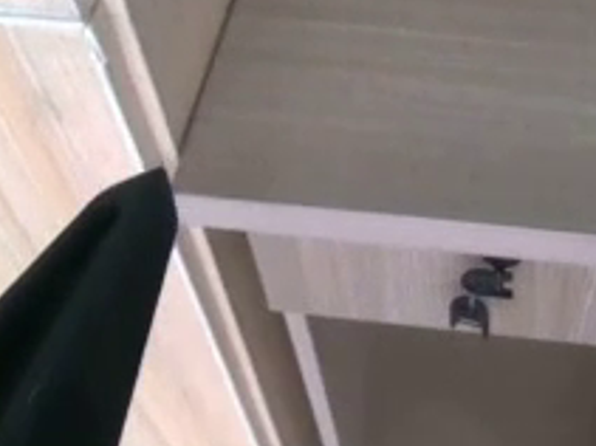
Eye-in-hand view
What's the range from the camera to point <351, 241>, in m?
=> 0.521 metres
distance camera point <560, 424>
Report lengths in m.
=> 1.000 metres
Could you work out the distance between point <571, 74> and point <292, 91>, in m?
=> 0.158 metres
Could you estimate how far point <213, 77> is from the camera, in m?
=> 0.539 metres
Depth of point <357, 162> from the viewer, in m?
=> 0.493 metres
